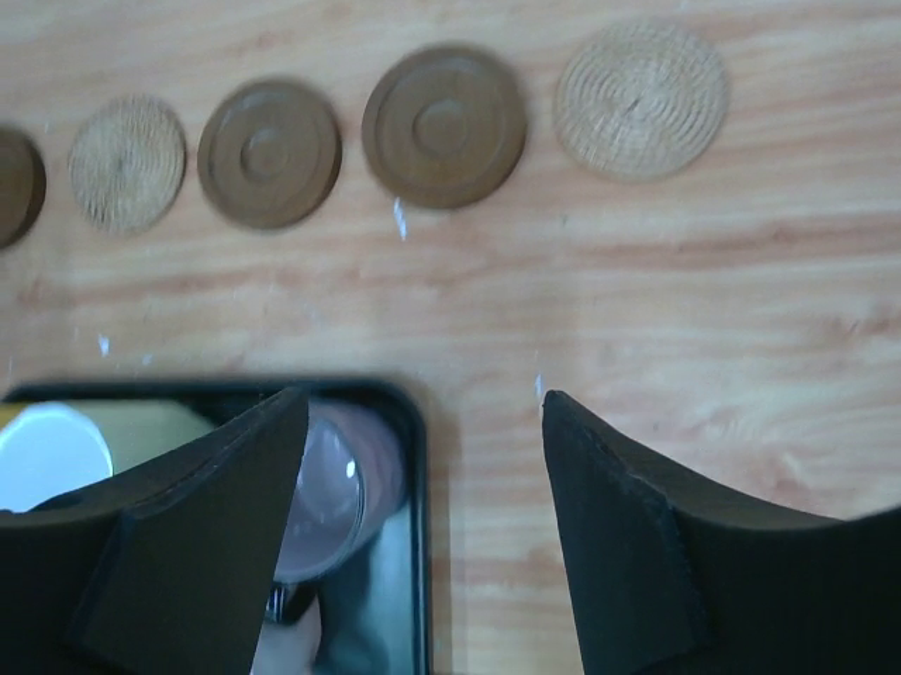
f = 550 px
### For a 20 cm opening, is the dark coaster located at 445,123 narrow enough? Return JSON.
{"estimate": true}

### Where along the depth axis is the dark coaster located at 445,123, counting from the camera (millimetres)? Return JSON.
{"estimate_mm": 354}

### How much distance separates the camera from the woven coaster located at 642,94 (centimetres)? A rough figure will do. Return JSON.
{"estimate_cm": 33}

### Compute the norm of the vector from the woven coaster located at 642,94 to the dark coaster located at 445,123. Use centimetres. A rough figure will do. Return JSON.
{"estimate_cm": 12}

